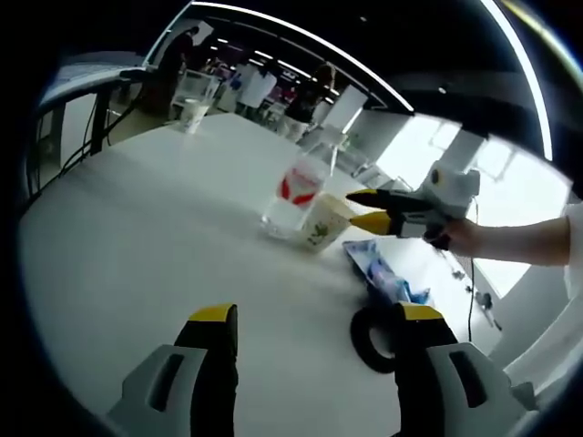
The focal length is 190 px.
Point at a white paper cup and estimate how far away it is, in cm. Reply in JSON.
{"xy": [326, 222], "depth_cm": 28.1}
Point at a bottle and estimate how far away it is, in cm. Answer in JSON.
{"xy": [304, 179], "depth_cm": 23.9}
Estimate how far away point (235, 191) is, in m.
0.324
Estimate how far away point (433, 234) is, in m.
0.241
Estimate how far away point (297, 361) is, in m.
0.151
